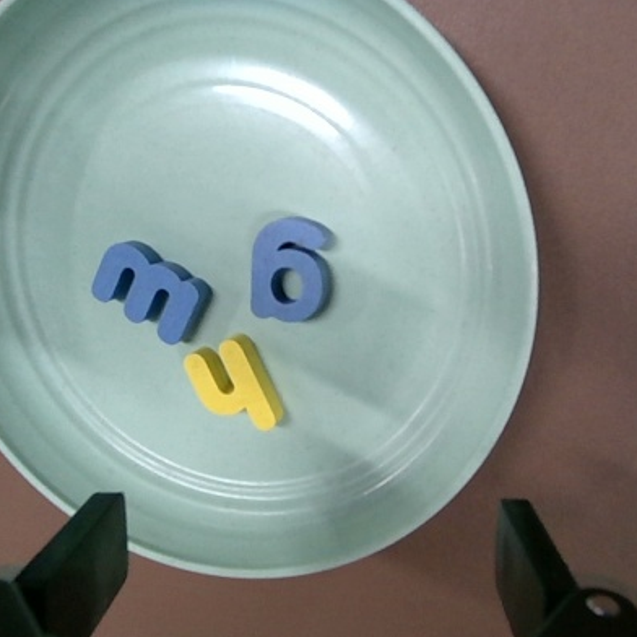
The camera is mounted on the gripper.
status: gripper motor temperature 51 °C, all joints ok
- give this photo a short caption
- colourful letters on a plate
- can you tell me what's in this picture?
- a pale green plate sits on a brownish surface with two blue letter-shaped pieces and one yellow one on it, and dark gripper fingers show at the bottom corners.
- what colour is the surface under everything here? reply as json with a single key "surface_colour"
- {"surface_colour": "reddish brown"}
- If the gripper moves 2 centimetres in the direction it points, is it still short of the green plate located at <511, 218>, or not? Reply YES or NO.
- NO
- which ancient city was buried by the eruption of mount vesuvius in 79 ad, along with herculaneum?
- pompeii
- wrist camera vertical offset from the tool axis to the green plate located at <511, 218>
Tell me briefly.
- Shift 8.1 centimetres up to line up.
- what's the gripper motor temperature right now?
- the gripper motor is at 51 °c.
